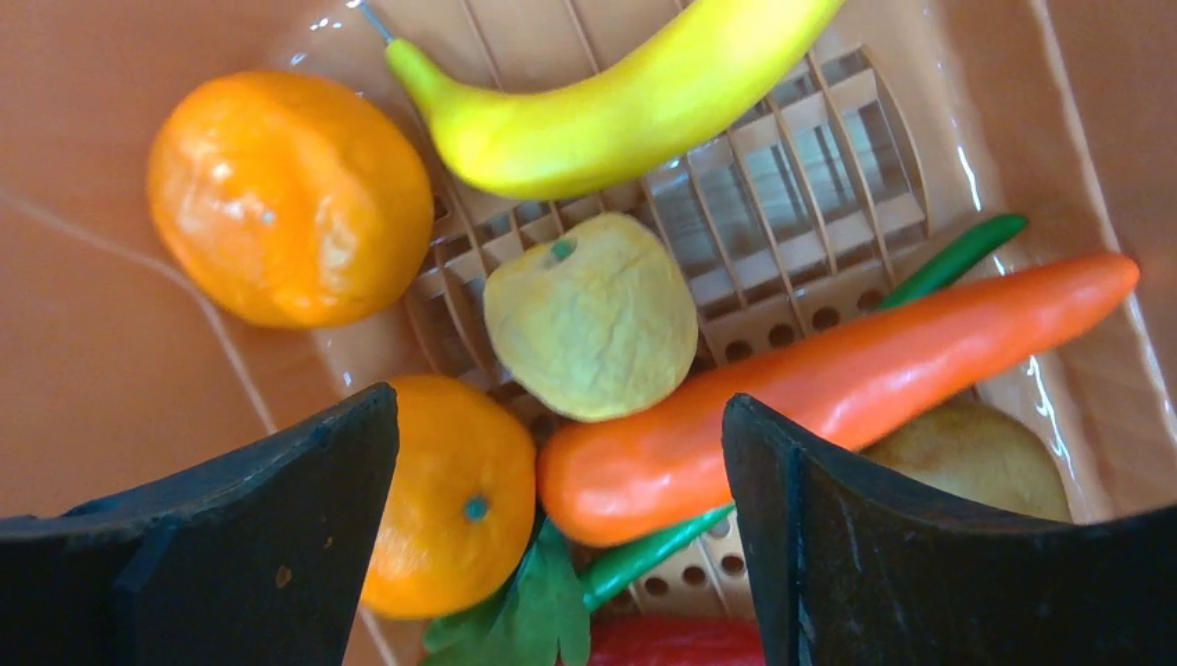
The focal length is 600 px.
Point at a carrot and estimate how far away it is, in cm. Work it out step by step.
Location: (833, 389)
Edge pixels: (545, 502), (1137, 280)
Span in the image = sqrt((1137 - 545)**2 + (502 - 280)**2) = 632 px
Actual span ~ 17.1 cm
Depth = focal length * actual span / span in the image = 600 * 17.1 / 632 = 16.2 cm
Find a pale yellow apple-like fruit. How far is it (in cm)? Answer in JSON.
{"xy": [590, 333], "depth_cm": 15.9}
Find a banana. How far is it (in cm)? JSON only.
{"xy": [625, 97], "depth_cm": 16.4}
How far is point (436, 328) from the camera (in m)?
0.224
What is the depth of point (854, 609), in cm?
7.5
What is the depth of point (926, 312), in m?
0.160
